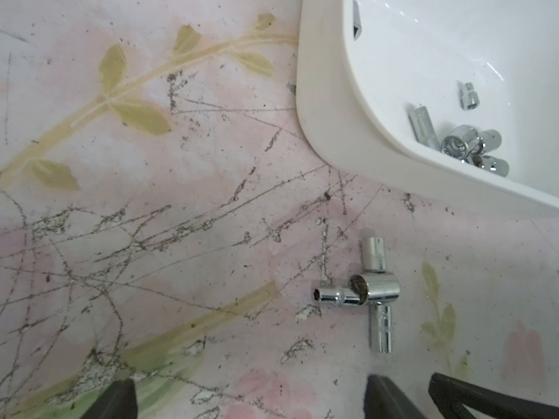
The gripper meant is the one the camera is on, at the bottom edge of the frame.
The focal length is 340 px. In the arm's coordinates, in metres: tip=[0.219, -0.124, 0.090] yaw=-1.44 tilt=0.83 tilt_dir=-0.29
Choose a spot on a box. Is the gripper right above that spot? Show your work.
Box: at (464, 147)
Where the gripper would land: (188, 363)
Offset right in the picture ≈ 0.198 m
Offset up in the picture ≈ 0.130 m
Picture right, in the arm's axes = (cos(yaw), sin(yaw)) = (cos(-1.44), sin(-1.44)) = (0.130, -0.991)
Picture up, in the arm's axes = (-sin(yaw), cos(yaw)) = (0.991, 0.130)
Move = offset right · picture right + offset up · picture up = 0.198 · (0.130, -0.991) + 0.130 · (0.991, 0.130) = (0.155, -0.179) m
Goal = tip + move = (0.219, -0.124) + (0.155, -0.179) = (0.374, -0.303) m
Distance to move = √(0.155² + (-0.179)²) = 0.237 m
Lined up (within 0.02 m)? 0.237 ≥ 0.02, so no
